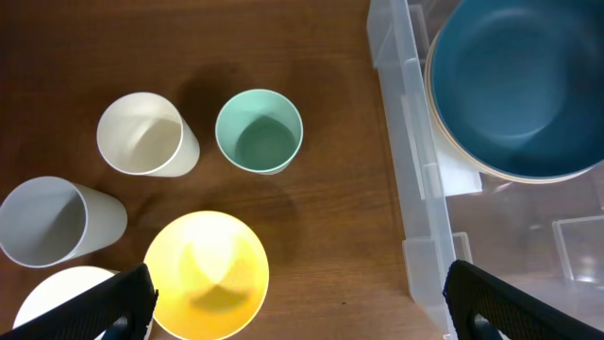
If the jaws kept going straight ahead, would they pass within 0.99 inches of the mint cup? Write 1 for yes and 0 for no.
0

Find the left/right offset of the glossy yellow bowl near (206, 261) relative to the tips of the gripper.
4.1 inches to the left

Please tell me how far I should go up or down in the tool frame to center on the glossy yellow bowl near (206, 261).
6.4 inches down

